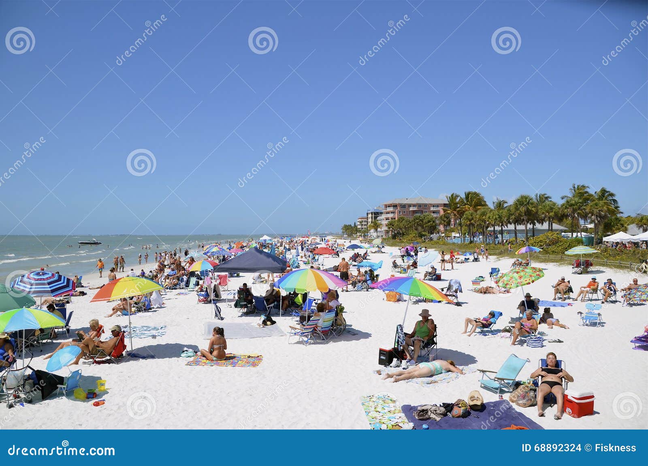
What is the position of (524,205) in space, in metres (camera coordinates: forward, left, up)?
(49.38, -24.90, 3.45)

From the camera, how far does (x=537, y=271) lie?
33.8 ft

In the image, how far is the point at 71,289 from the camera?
9.78 metres

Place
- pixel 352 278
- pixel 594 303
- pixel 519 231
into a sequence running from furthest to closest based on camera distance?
pixel 519 231 → pixel 352 278 → pixel 594 303

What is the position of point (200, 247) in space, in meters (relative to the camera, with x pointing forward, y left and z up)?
(69.56, 21.67, -2.59)

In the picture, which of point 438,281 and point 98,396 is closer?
point 98,396

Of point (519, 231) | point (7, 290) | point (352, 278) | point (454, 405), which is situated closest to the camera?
point (454, 405)

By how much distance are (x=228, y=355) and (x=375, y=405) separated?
3.60m

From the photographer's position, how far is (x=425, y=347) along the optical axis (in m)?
7.73

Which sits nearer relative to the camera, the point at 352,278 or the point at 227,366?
the point at 227,366

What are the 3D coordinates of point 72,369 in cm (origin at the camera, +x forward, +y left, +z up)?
(726, 460, -250)

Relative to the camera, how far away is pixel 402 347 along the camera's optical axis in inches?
294

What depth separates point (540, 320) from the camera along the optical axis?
10.3m

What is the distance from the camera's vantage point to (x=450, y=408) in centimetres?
536

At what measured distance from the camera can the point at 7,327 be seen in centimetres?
591

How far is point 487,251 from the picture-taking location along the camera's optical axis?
1379 inches

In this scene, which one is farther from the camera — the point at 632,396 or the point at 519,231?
the point at 519,231

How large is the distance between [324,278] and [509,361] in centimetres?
463

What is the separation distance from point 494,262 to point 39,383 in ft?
95.0

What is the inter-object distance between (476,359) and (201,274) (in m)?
15.6

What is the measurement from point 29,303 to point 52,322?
3057mm

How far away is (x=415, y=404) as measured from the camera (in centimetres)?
571
